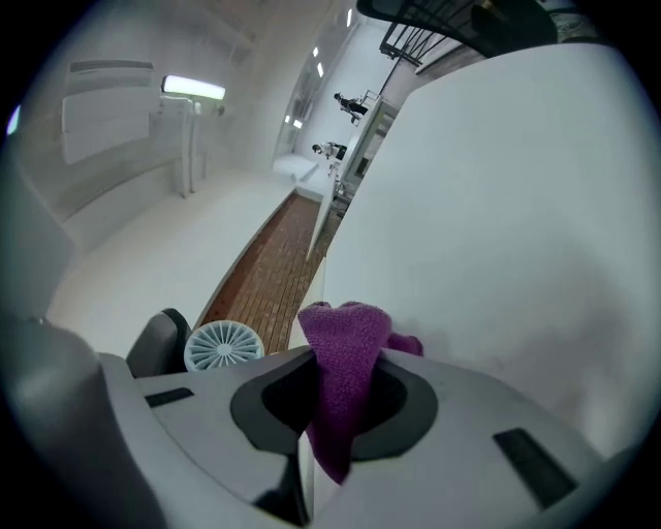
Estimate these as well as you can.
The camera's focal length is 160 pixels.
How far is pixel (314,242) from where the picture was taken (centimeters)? About 126.7 centimetres
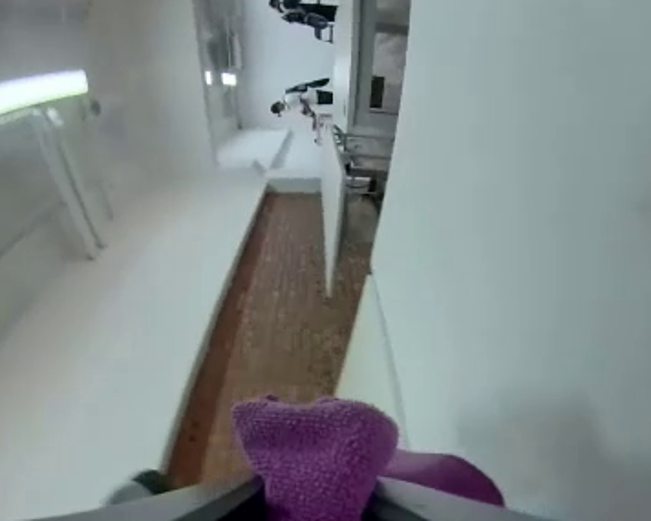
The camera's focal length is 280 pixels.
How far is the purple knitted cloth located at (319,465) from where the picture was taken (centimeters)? About 6.5 centimetres
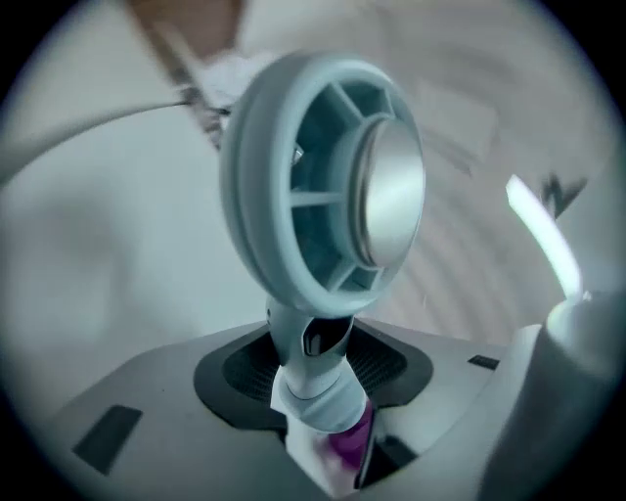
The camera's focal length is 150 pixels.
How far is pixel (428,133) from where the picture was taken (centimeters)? About 127.8 centimetres
